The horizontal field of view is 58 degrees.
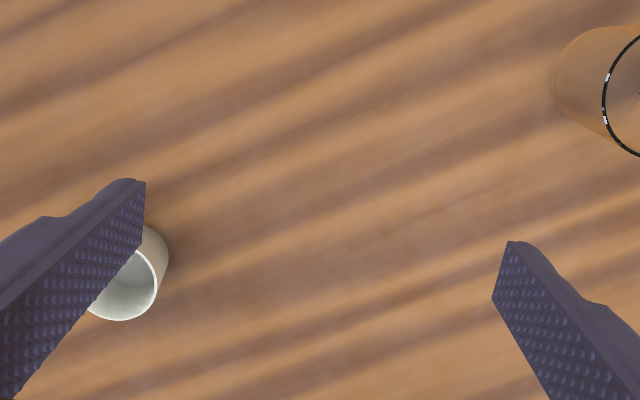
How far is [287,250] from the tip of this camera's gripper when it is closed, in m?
0.237

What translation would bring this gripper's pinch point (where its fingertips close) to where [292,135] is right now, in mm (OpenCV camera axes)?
(-21, -61, 208)

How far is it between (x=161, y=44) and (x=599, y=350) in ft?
1.132

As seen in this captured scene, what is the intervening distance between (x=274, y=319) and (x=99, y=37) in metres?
0.245

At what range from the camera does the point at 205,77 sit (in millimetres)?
404

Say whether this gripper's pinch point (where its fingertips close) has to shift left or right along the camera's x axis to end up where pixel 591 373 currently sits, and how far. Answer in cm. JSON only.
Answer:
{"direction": "right", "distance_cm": 6.3}

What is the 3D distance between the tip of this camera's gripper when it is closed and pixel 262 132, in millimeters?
221

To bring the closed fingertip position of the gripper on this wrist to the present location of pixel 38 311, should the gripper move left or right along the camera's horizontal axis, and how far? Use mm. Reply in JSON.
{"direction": "left", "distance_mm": 64}

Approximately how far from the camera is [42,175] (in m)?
0.427

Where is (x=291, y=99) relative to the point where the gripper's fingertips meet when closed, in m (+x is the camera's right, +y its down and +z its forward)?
(-0.021, -0.086, 0.200)

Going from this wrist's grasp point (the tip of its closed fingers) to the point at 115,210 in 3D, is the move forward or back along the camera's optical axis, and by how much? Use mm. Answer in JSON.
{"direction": "back", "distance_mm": 35}

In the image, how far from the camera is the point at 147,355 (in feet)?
1.549

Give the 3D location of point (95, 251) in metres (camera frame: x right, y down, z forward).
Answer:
(-0.062, 0.014, 0.160)

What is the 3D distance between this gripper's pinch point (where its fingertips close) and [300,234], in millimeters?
231

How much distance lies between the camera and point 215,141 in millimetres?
418

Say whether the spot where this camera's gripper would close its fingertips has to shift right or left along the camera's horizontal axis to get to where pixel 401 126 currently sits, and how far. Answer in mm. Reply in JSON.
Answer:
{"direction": "right", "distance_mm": 57}

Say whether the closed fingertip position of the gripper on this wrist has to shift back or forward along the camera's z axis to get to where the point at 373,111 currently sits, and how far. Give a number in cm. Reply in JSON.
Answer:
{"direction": "forward", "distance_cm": 20.2}

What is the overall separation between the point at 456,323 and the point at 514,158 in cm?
13.9

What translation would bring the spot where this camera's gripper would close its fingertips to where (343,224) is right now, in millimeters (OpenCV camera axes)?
(16, 3, 228)

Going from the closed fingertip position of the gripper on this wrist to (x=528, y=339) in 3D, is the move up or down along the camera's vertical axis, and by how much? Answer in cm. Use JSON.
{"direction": "down", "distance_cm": 2.7}
